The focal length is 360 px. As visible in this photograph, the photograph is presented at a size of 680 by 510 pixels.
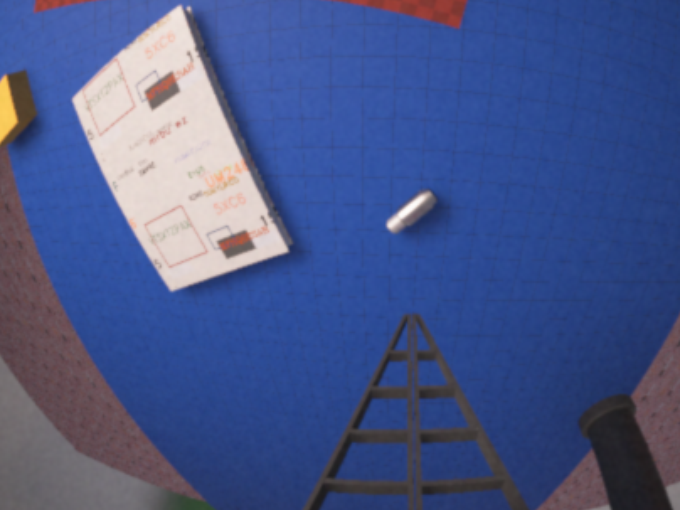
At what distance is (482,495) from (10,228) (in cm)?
285.6

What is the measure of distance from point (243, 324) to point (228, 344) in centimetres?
4.4

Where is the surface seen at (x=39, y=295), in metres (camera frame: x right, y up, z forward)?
(-2.236, -0.288, 1.976)

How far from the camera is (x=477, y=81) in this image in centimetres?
21.2

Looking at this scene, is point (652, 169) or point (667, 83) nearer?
point (667, 83)

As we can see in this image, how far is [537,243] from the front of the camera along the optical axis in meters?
0.264

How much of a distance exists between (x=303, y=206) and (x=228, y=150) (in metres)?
0.075

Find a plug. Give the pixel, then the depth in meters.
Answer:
[413, 211], 0.252 meters

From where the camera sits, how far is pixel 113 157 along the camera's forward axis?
0.895ft

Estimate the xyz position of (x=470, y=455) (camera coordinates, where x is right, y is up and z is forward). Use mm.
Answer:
(182, -302, 446)

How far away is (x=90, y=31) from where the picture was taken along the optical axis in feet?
0.748

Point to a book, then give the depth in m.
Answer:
(179,157), 0.263 m

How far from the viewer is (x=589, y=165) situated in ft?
0.730

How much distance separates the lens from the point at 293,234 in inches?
11.73

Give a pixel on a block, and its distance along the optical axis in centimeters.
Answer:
[27, 116], 26.4 centimeters

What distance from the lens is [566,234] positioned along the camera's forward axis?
0.838 feet

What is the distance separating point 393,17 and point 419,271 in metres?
0.202

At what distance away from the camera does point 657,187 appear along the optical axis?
21.5 centimetres
